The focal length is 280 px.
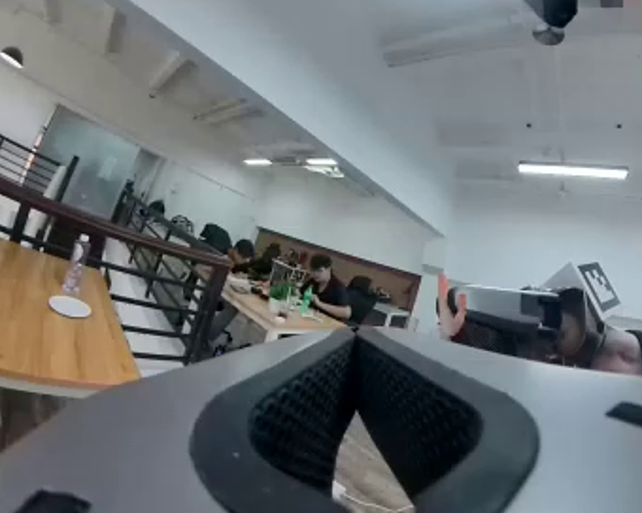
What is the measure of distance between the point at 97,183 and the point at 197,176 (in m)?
2.599

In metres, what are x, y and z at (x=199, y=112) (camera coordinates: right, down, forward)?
(-3.045, -3.346, 6.110)

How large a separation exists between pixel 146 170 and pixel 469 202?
23.855 ft

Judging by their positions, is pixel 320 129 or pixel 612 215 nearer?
pixel 320 129

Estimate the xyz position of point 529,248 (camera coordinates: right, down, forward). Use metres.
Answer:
(2.866, 0.006, 3.396)

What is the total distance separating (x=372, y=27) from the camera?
2.181 meters

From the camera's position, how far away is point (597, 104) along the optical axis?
5.842 ft

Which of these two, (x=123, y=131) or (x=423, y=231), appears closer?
(x=423, y=231)

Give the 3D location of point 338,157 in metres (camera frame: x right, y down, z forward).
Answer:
(0.149, -0.868, 2.400)

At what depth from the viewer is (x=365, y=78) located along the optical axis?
2.360 m

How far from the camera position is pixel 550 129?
7.945ft

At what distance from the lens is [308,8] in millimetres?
1765

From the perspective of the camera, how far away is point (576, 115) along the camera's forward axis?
6.720 ft

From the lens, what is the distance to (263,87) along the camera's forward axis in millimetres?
1723

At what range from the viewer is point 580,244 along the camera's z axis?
9.580 ft

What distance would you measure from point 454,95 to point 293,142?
12.622ft

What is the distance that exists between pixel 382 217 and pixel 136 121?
19.940 feet

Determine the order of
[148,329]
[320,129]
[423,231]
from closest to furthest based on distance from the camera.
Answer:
[148,329] < [320,129] < [423,231]

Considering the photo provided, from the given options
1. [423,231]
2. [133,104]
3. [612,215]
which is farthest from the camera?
[133,104]

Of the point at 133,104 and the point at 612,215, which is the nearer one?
the point at 612,215

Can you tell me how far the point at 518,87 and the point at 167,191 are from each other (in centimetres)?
735.9

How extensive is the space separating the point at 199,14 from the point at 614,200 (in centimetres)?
490.9

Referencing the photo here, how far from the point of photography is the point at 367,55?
7.519 ft
